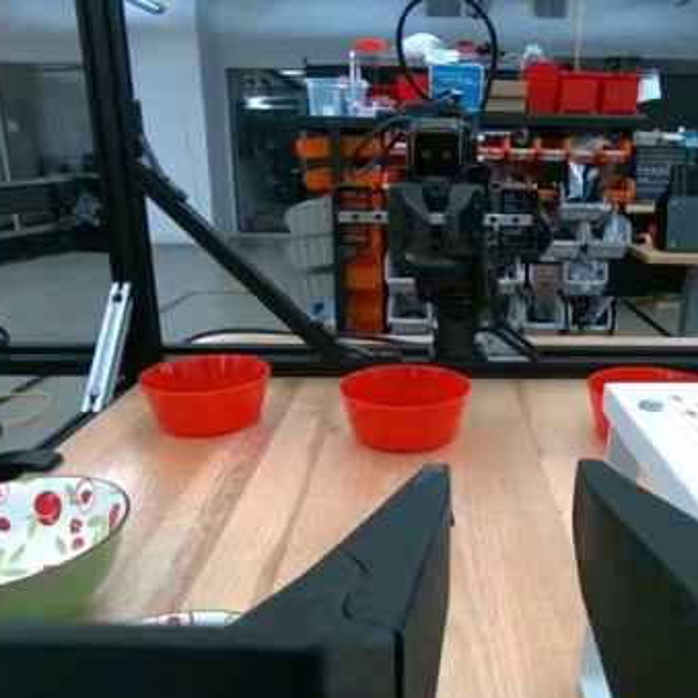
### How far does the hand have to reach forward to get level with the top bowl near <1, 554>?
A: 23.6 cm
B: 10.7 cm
A: 23.6 cm

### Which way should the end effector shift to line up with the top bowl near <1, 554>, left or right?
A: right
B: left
B: left

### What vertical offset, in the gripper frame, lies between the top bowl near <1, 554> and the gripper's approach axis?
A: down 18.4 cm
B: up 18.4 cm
A: down 18.4 cm

